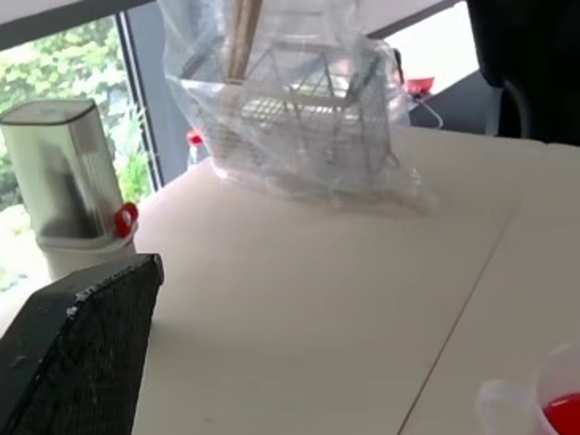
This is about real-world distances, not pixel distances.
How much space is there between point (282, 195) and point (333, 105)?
0.137 metres

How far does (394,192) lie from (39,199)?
341 millimetres

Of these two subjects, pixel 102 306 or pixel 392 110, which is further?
pixel 392 110

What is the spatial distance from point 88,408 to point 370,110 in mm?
546

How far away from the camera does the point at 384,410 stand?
16.24 inches

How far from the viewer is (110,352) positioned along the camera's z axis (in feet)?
0.261

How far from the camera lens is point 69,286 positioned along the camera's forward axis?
0.271ft

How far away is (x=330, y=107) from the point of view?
1.898ft

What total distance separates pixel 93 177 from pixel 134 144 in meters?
0.761

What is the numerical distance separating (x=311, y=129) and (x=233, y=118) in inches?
3.10

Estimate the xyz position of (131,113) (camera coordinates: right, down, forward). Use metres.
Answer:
(-0.285, -0.187, 1.154)

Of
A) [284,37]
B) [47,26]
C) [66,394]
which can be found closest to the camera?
[66,394]

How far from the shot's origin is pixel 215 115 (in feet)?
2.058

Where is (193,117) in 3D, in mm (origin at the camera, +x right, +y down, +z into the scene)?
(-99, -103, 657)

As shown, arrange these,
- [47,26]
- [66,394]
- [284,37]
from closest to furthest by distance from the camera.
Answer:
1. [66,394]
2. [284,37]
3. [47,26]

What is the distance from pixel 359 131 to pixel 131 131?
2.214ft

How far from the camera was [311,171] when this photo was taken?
0.620 metres

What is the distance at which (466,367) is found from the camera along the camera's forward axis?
0.438 m

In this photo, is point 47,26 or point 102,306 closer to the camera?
point 102,306

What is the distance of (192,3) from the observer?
0.574 m

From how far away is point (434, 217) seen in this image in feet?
2.052

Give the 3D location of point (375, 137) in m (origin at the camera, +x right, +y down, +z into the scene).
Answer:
(0.082, -0.077, 0.607)

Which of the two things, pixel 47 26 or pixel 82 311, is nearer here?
pixel 82 311
